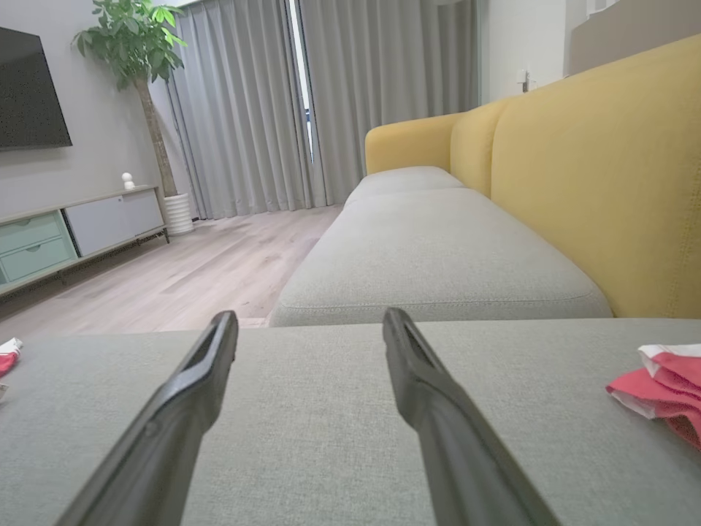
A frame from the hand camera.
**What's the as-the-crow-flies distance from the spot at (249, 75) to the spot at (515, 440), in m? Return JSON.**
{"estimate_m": 4.047}

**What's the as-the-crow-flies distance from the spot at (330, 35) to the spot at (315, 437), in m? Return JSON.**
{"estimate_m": 3.859}

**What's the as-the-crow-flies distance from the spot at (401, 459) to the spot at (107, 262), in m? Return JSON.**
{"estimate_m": 3.060}

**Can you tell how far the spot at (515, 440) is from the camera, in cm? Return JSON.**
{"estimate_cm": 25.6}

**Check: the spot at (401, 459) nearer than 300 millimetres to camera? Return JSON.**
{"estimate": true}

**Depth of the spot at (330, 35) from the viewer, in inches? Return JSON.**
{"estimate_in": 134.8}

